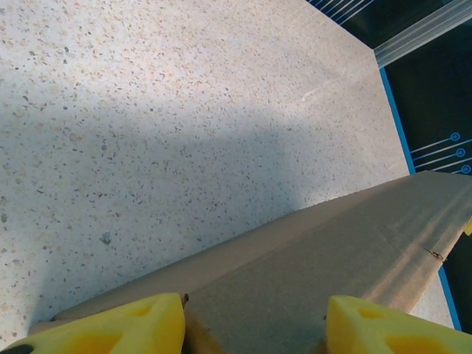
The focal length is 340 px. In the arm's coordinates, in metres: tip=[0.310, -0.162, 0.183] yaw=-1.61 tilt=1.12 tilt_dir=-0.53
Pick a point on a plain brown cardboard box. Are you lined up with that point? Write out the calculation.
Plain brown cardboard box: at (374, 244)
Where the gripper would land if lowered vertically: (246, 313)
Gap right in the image ~ 0.075 m
Gap up in the image ~ 0.033 m
Image right, in the arm's axes = (cos(yaw), sin(yaw)) = (cos(-1.61), sin(-1.61)) = (-0.039, -0.999)
Image up, in the arm's axes = (-sin(yaw), cos(yaw)) = (0.999, -0.039)
Move = gap right * image right + gap up * image up = 0.075 * (-0.039, -0.999) + 0.033 * (0.999, -0.039) = (0.030, -0.076) m
New position = tip + move = (0.310, -0.162) + (0.030, -0.076) = (0.340, -0.238) m
Distance to move = sqrt(0.030**2 + (-0.076)**2) = 0.082 m
Lined up (within 0.02 m)? 0.082 >= 0.02, so no
